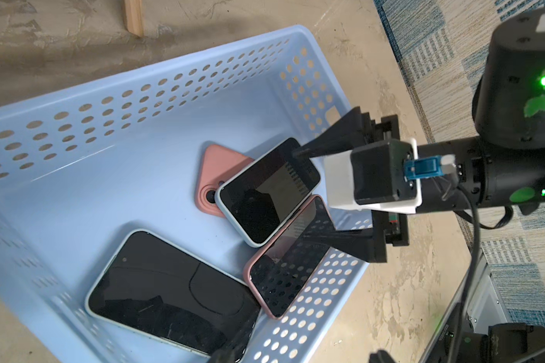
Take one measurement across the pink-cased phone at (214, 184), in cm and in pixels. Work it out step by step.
Physical span ≈ 7.4 cm
Opposite edges: (203, 211), (231, 149)
Span in pixels = √((231 - 203)² + (211 - 149)²) = 68 px
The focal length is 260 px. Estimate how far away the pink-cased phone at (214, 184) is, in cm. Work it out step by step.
Depth = focal length × physical span / span in pixels = 260 × 7.4 / 68 = 28.3 cm
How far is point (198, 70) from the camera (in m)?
0.229
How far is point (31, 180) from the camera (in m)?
0.197
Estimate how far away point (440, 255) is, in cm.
54.8
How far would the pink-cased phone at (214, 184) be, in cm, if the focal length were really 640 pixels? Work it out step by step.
Depth = focal length × physical span / span in pixels = 640 × 7.4 / 68 = 69.6 cm
